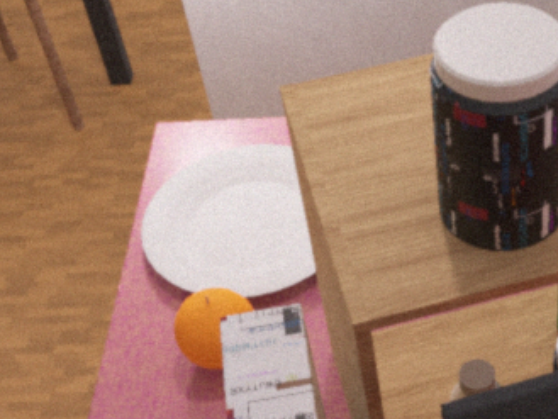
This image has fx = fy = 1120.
the jar at x=501, y=124 distance from lens ... 62.8 centimetres
the plate at x=231, y=223 vs the spot at pixel x=414, y=370 nearer ... the spot at pixel x=414, y=370
the spot at pixel x=353, y=53 range from camera ... 160.5 centimetres
lens-to-spot at pixel x=99, y=206 distance ... 268.6 centimetres
the spot at pixel x=392, y=109 distance from lens ... 82.4 centimetres
farther from camera (the spot at pixel x=292, y=255 vs the spot at pixel x=548, y=370) ... the spot at pixel x=292, y=255
the spot at pixel x=457, y=341 camera distance ... 105.5 centimetres
true distance the plate at x=231, y=223 to the jar at x=501, y=124 ... 62.5 centimetres
